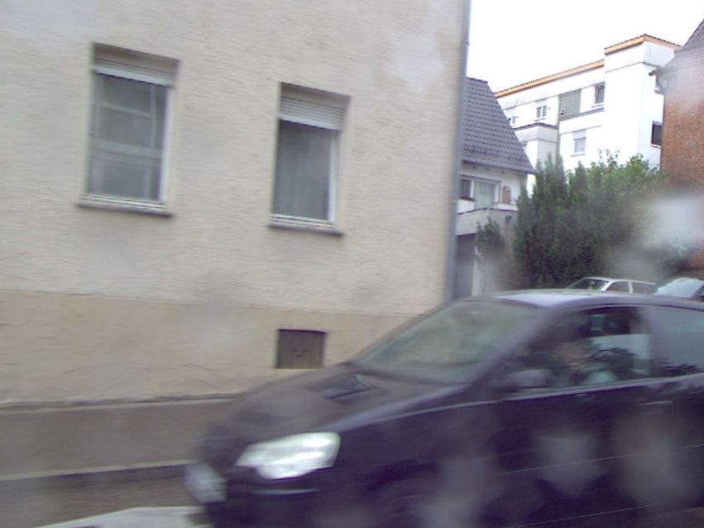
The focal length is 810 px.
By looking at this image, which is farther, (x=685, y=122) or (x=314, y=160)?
(x=685, y=122)

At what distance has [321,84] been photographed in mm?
9413

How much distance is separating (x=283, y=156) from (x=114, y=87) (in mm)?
1895

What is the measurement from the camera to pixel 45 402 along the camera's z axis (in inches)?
317

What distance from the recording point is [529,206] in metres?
21.0

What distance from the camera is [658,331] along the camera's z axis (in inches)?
236

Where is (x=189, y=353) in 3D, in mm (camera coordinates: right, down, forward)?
(-1649, 898, 8689)

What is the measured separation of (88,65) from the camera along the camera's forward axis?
8455 millimetres

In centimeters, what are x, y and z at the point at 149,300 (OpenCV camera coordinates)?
(-200, 35, 854)

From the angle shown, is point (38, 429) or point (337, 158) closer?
point (38, 429)

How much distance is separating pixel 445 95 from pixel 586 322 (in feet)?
18.8

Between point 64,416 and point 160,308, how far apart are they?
4.33 ft

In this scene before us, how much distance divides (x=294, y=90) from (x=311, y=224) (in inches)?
57.6

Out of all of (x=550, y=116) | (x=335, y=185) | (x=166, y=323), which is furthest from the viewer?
(x=550, y=116)

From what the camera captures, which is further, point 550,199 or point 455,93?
point 550,199

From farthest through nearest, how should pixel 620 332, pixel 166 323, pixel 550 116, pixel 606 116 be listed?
1. pixel 550 116
2. pixel 606 116
3. pixel 166 323
4. pixel 620 332

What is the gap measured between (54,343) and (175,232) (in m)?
1.53

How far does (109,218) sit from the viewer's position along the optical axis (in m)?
8.41

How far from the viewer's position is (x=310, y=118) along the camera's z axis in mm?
9412

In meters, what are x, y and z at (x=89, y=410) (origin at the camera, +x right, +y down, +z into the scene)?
(-2.48, 1.36, 8.17)

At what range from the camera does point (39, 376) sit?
26.6ft

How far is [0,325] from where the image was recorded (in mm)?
7989

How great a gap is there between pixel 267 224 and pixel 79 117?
209 centimetres
